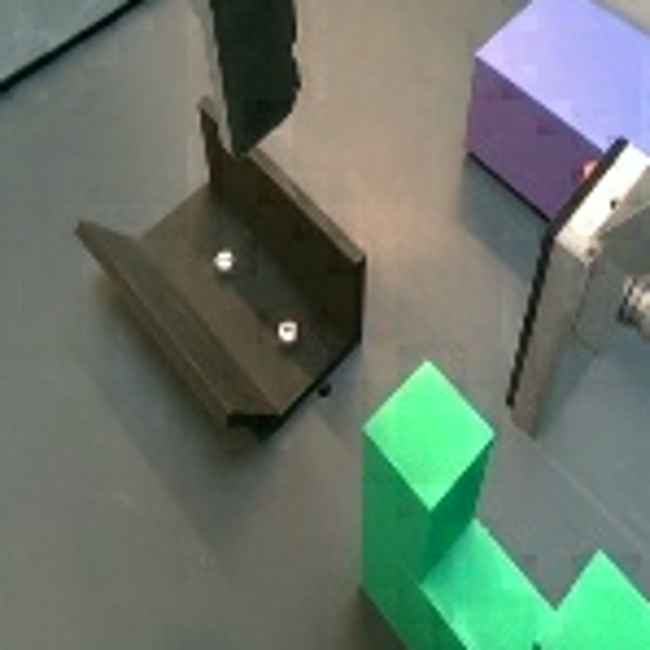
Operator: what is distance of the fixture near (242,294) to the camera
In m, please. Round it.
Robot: 0.36 m
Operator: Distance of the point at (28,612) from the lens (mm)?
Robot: 293 mm
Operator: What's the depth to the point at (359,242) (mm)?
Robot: 387 mm
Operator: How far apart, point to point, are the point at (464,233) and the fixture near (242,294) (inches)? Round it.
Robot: 5 in
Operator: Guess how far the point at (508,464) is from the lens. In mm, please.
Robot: 319 mm
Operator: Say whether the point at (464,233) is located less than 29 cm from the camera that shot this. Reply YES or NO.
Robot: NO
